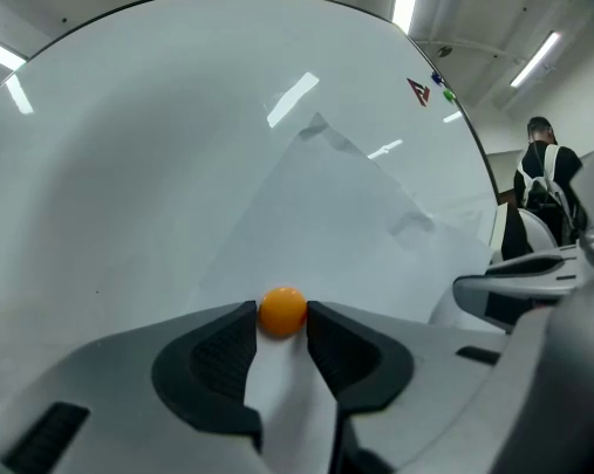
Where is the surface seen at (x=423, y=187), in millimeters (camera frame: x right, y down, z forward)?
(129, -46, 155)

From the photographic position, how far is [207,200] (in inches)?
4.07

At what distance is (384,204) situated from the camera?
0.449 feet

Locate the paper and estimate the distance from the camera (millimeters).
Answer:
(353,221), 129 millimeters

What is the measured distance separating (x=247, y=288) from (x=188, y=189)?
75mm

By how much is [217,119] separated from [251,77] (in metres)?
0.06

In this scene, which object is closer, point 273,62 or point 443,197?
point 273,62

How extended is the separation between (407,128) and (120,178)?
0.28m

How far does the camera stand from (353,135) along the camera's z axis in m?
0.14

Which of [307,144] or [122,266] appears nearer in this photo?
[122,266]

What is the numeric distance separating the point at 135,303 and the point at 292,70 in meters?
0.24

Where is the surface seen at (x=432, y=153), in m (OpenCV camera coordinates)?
(0.163, -0.093, 0.169)

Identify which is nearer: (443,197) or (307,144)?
(307,144)

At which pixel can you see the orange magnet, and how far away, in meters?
(282, 308), 0.110 meters

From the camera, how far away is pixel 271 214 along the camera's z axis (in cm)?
11.3

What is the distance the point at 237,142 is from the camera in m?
0.11

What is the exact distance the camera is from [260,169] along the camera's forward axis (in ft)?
0.37

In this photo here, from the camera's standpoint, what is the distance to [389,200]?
0.14 meters

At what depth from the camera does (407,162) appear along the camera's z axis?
153 millimetres
